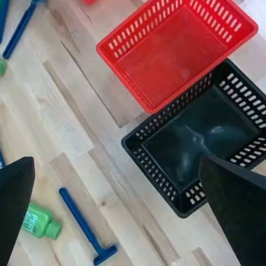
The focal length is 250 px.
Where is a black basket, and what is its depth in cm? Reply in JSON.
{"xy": [211, 140], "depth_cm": 31.9}
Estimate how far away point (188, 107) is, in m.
0.328
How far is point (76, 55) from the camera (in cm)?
37.8
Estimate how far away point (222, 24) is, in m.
0.305
